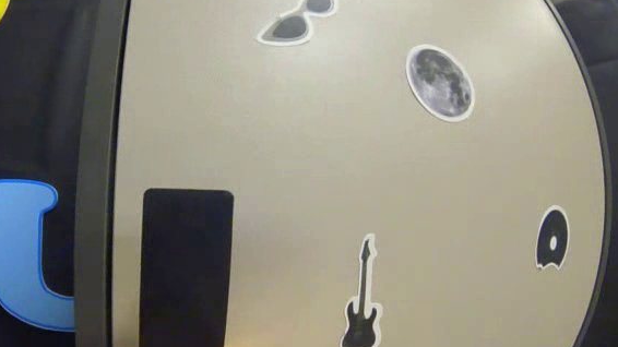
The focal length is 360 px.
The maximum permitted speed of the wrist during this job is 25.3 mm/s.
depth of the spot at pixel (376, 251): 15.1 centimeters.
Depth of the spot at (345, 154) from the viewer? 15.3 centimeters.
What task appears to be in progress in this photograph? The camera appears to be viewing a flat surface with picture cutouts on it, although no specific manipulation is evident.
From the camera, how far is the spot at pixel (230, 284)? 13.2 centimeters.
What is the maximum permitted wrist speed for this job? The maximum permitted wrist speed is 25.3 mm/s.
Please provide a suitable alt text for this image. A pale surface with a dark edge bears a black rectangle and several white-bordered picture cutouts, against a dark background.
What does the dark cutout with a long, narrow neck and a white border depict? An electric guitar
